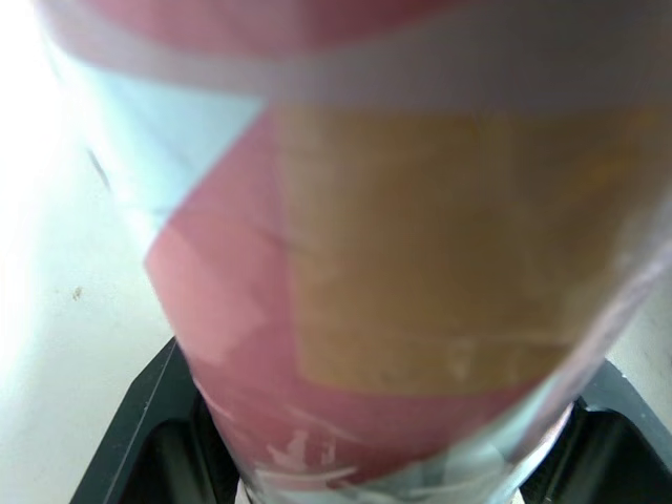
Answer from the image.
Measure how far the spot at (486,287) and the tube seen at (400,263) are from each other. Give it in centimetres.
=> 2.0 centimetres
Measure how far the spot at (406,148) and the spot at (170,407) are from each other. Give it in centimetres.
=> 6.5 centimetres
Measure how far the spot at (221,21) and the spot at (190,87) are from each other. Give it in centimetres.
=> 1.8 centimetres
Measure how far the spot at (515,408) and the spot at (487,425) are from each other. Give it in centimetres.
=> 0.5 centimetres
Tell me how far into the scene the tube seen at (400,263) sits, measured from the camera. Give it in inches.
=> 2.6 inches
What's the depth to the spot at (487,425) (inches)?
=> 2.4 inches
